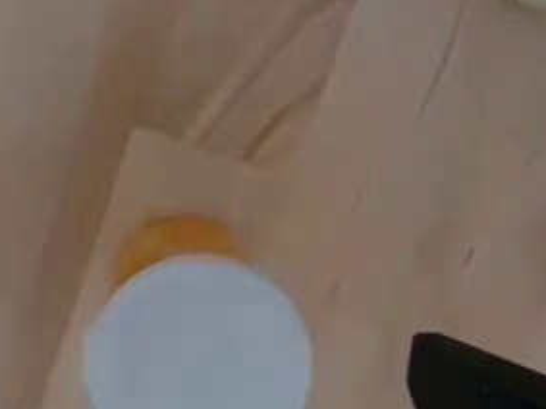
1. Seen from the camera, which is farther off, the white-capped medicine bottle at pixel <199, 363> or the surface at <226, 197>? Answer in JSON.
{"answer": "surface at <226, 197>"}
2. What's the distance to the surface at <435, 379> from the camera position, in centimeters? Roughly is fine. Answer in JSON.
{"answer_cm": 10}
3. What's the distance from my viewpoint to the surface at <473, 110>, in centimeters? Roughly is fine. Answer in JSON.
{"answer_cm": 20}
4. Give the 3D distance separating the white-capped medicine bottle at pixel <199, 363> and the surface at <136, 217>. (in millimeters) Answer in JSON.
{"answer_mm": 72}
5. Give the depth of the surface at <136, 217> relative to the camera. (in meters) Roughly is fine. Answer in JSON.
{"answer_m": 0.18}
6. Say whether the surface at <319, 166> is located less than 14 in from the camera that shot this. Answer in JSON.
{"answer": true}
